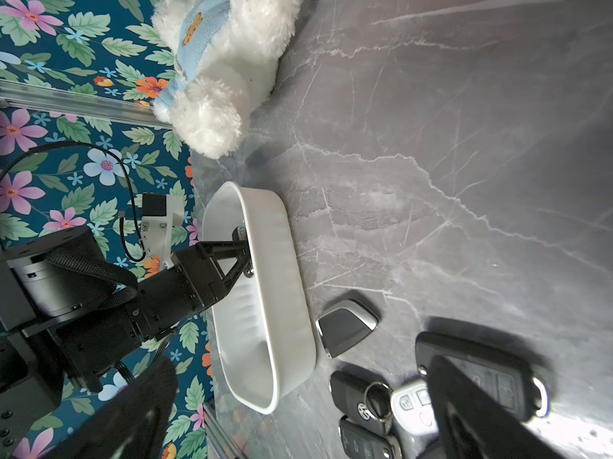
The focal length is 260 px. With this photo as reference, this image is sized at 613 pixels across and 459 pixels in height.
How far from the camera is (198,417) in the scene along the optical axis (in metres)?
0.686

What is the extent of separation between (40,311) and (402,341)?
0.280 meters

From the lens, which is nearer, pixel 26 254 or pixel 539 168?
pixel 539 168

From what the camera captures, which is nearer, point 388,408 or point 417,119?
point 417,119

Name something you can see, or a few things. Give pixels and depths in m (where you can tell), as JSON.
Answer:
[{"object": "black key fob", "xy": [488, 378], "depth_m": 0.157}, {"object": "grey marble table", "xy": [472, 158], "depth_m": 0.167}, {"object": "small car key", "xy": [241, 234]}, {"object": "white plush bear", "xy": [217, 79], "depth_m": 0.220}, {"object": "white storage box", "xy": [284, 279], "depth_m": 0.282}, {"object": "silver-edged fob", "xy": [346, 326], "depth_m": 0.241}]

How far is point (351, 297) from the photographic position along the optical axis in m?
0.252

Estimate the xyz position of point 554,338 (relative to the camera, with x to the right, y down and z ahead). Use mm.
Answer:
(131, 54, 146)

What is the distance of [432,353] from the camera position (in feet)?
0.587

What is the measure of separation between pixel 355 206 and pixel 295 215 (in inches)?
3.53

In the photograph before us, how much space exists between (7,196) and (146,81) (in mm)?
367

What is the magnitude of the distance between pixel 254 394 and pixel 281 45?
14.07 inches

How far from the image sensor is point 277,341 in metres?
0.255

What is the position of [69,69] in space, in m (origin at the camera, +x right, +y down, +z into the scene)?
(-0.466, -0.294, 0.470)

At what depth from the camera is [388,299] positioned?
0.221m

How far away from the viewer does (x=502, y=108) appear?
15.4 centimetres

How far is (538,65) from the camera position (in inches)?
5.58

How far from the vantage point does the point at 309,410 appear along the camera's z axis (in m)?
0.314

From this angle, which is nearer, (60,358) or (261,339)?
(60,358)
